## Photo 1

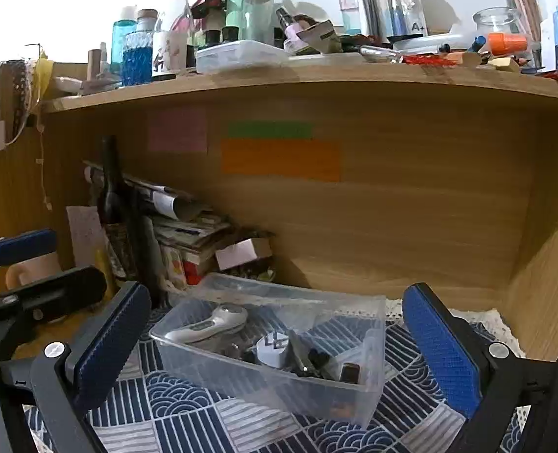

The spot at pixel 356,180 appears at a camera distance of 0.447 metres.
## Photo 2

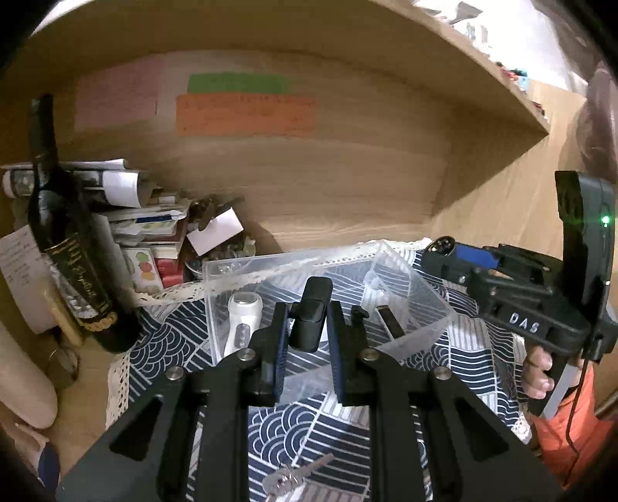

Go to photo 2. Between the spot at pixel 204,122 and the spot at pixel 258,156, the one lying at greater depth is the spot at pixel 258,156.
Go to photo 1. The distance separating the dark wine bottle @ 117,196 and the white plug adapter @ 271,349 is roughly 0.309 metres.
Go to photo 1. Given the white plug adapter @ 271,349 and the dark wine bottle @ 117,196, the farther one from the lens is the dark wine bottle.
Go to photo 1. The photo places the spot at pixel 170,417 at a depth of 0.274 metres.
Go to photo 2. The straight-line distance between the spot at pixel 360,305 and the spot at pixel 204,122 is 0.340 metres.
